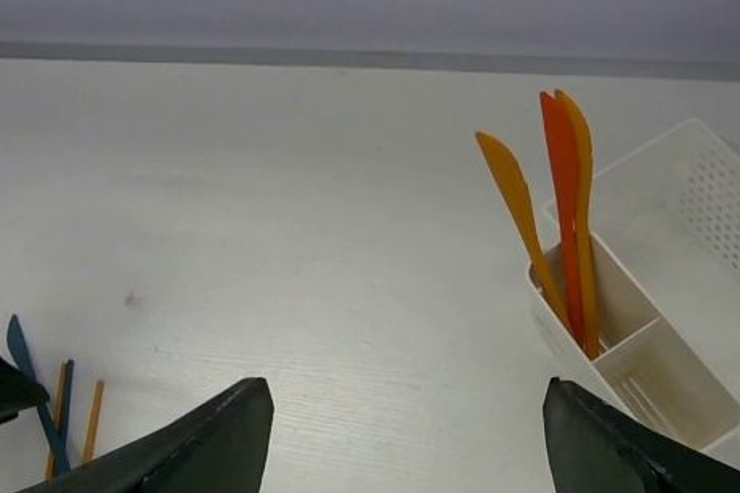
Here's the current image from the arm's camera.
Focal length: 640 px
Work out how far the containers located at (731, 259) is from the camera's viewpoint. Measure in millimetres.
440 millimetres
How far must I translate sideways so my jaws align with the containers located at (731, 259) (millimetres)?
227 millimetres right
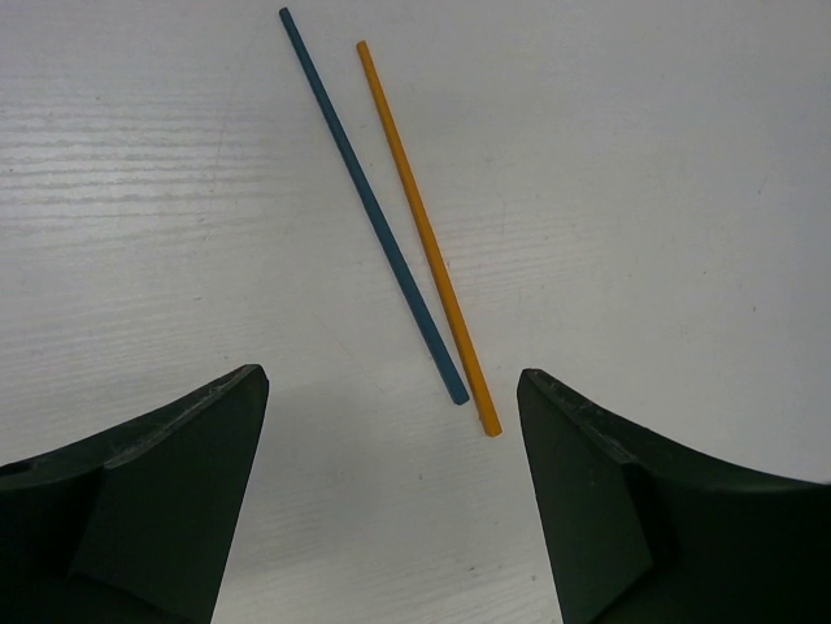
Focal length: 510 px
Work out how far the dark blue utensil located at (370, 208) is from the camera's viewpoint. Measure in millimetres.
223 millimetres
How far must I translate sideways so my jaws align with the dark blue utensil located at (370, 208) (millimetres)?
12 millimetres left
